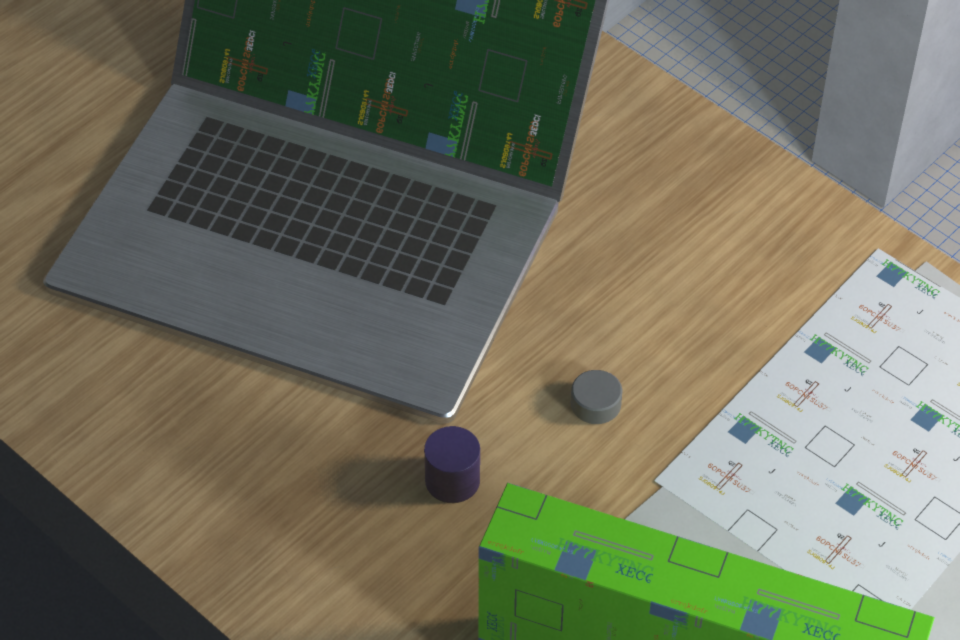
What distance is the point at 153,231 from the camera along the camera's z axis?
6.193 ft

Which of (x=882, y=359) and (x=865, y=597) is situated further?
(x=882, y=359)

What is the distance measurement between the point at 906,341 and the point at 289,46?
0.564 meters

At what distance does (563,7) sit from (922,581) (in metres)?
0.535

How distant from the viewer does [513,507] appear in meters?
1.535

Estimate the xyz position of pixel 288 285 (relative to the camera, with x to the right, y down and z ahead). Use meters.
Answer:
(-0.153, -0.027, 1.854)

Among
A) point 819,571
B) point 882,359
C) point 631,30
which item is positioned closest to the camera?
point 819,571

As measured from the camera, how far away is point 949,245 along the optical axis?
2.727 metres

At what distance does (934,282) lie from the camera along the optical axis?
1.870m

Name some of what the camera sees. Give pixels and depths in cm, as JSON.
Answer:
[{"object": "laptop", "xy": [344, 186], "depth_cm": 191.6}, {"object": "cylinder", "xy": [452, 464], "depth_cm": 171.3}]

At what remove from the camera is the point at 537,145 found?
190.0 cm

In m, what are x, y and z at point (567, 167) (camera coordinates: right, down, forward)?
(0.071, -0.124, 1.898)

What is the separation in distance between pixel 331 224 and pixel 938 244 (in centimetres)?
106.5

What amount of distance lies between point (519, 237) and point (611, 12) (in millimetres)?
1086

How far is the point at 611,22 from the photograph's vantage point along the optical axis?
2.930 m

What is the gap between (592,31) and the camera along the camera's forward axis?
186.0 cm

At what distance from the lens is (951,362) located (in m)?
1.821

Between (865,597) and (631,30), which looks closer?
(865,597)
